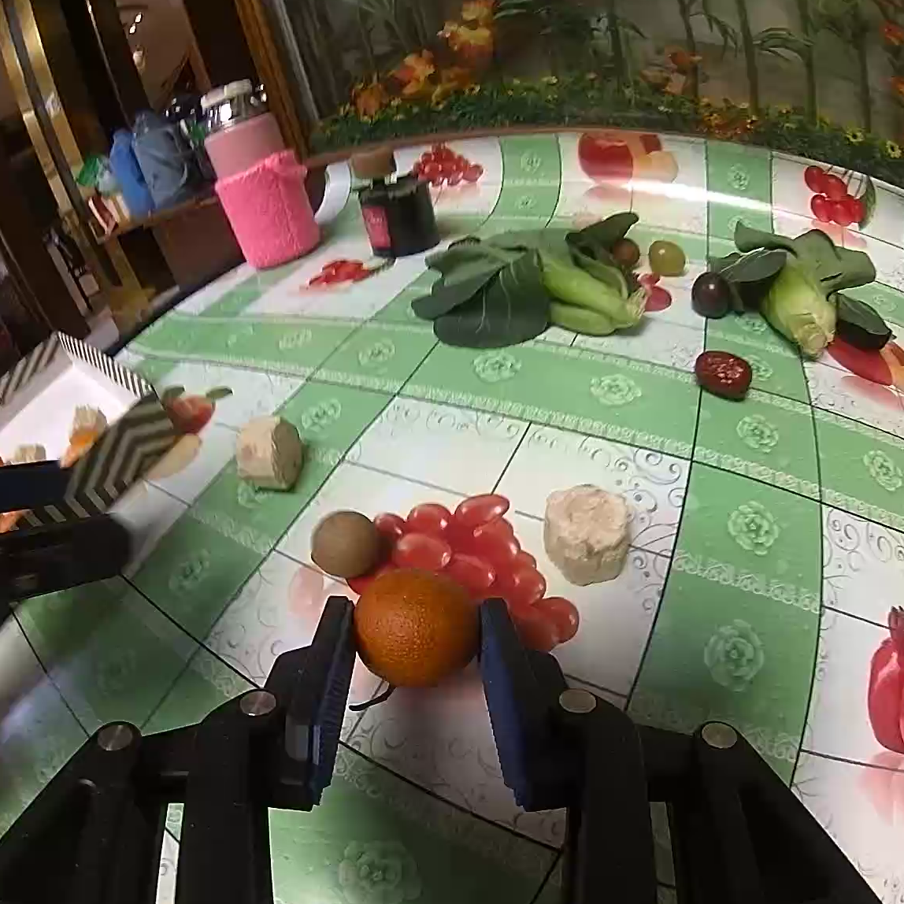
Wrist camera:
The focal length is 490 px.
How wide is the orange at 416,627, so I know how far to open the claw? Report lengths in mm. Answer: 27 millimeters.
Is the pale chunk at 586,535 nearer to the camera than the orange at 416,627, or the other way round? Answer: The orange.
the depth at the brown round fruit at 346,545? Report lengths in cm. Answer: 15.2 centimeters.
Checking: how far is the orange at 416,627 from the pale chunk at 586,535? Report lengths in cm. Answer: 6.0 centimeters.
